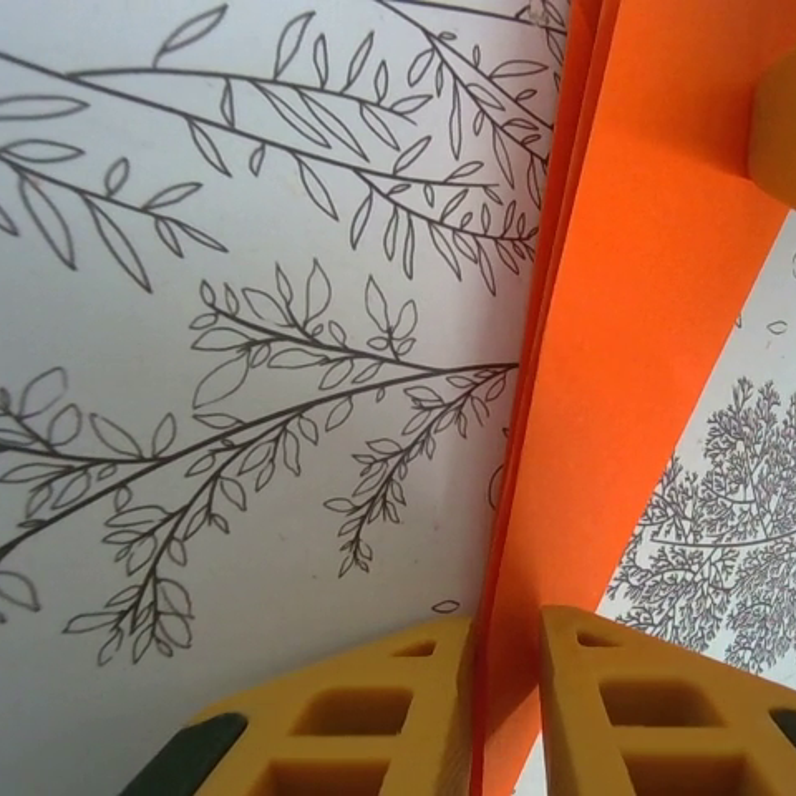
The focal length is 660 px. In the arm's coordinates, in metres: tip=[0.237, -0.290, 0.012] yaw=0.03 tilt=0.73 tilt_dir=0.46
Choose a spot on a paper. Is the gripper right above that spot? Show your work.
Paper: at (254, 216)
Spot straight below the gripper: (500, 638)
Error right in the picture ≈ -0.029 m
Error up in the picture ≈ 0.058 m
Picture right, in the arm's axes = (cos(yaw), sin(yaw)) = (cos(0.03), sin(0.03)) = (1.000, 0.030)
Picture up, in the arm's axes = (-sin(yaw), cos(yaw)) = (-0.030, 1.000)
Move = error right × picture right + error up × picture up = -0.029 × (1.000, 0.030) + 0.058 × (-0.030, 1.000) = (-0.031, 0.057) m
Goal = tip + move = (0.237, -0.290) + (-0.031, 0.057) = (0.206, -0.233) m
Distance to move = √((-0.031)² + 0.057²) = 0.065 m
Lined up (within 0.02 m)? 0.065 ≥ 0.02, so no
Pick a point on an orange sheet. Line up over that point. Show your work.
Orange sheet: at (659, 232)
Spot straight below the gripper: (500, 638)
Error right in the picture ≈ 0.028 m
Error up in the picture ≈ 0.057 m
Picture right, in the arm's axes = (cos(yaw), sin(yaw)) = (cos(0.03), sin(0.03)) = (1.000, 0.030)
Picture up, in the arm's axes = (-sin(yaw), cos(yaw)) = (-0.030, 1.000)
Move = error right × picture right + error up × picture up = 0.028 × (1.000, 0.030) + 0.057 × (-0.030, 1.000) = (0.026, 0.058) m
Goal = tip + move = (0.237, -0.290) + (0.026, 0.058) = (0.263, -0.232) m
Distance to move = √(0.026² + 0.058²) = 0.064 m
Lined up already (within 0.02 m)? 0.064 ≥ 0.02, so no
